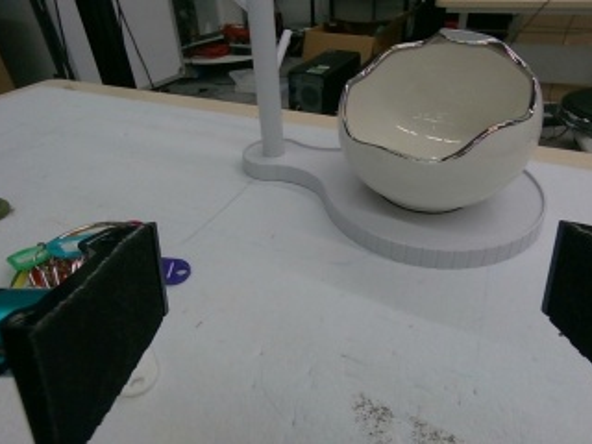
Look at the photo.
Dragging the purple tag near [176, 267] to the left in the image: away from the centre or toward the centre?
away from the centre
If this photo were printed and then turned round through a half circle, which side would the white egg-shaped bowl near [439, 110] be on, left or right?
left
